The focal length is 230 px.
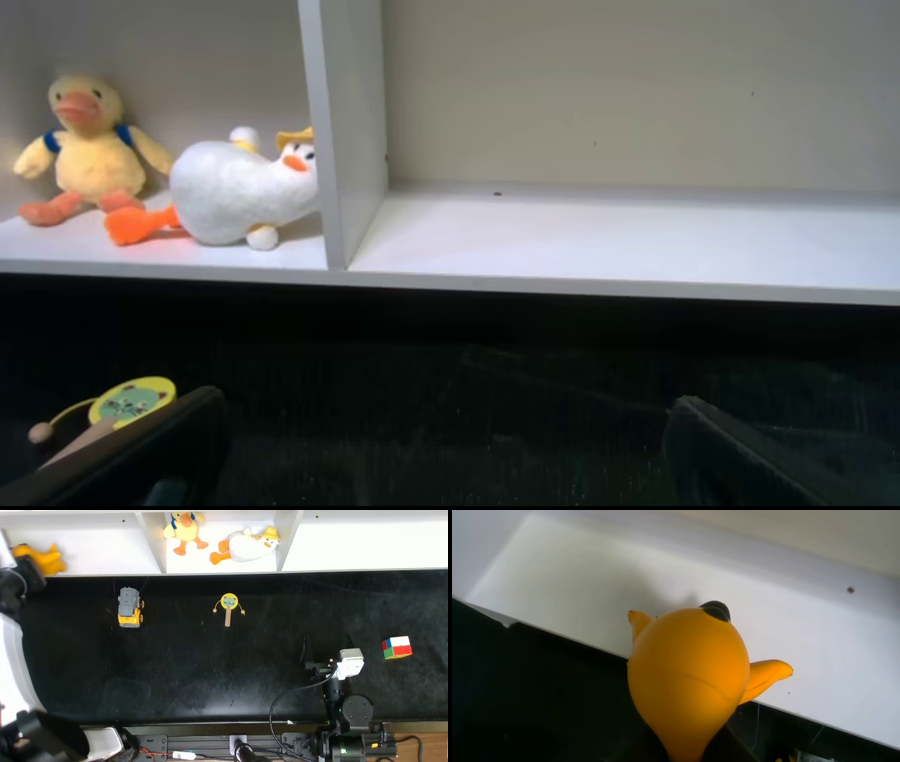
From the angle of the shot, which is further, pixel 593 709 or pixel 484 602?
pixel 593 709

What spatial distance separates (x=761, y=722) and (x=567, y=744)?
0.254 meters

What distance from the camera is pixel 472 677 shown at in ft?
1.006

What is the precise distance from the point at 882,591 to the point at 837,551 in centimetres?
7.1

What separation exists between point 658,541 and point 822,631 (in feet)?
0.696

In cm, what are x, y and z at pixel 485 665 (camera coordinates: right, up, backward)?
(-25.8, -4.1, -31.3)

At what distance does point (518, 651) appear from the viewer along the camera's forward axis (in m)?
0.322

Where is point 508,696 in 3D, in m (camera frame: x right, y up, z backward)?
(-0.217, -0.080, -0.300)

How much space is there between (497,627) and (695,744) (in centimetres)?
37.8

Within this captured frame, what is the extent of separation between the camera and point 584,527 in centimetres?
27.8

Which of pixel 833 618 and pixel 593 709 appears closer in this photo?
pixel 833 618

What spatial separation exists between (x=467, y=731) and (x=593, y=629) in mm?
221

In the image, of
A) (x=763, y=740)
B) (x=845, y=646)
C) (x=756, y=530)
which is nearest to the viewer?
(x=845, y=646)

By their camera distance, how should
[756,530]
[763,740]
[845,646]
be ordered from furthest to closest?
1. [763,740]
2. [756,530]
3. [845,646]

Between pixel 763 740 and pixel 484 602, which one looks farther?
pixel 763 740

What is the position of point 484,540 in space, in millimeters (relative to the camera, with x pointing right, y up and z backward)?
(-204, 105, -246)

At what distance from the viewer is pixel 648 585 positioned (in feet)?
0.836

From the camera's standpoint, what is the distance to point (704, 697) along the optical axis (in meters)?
0.066

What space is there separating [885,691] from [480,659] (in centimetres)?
49.0

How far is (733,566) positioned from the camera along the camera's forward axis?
266 millimetres

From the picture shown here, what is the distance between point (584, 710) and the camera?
29.9 centimetres

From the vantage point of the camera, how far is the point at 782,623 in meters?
0.245

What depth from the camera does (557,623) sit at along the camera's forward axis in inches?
9.33
